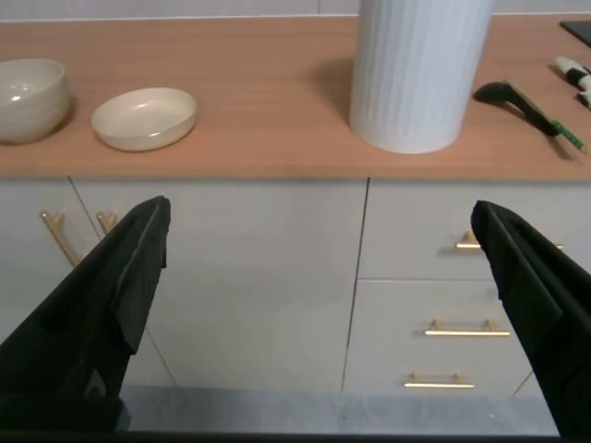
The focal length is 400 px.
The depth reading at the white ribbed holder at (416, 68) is 16.3 inches.
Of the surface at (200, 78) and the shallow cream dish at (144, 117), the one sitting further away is the surface at (200, 78).
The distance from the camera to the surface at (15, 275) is 25.6 inches.
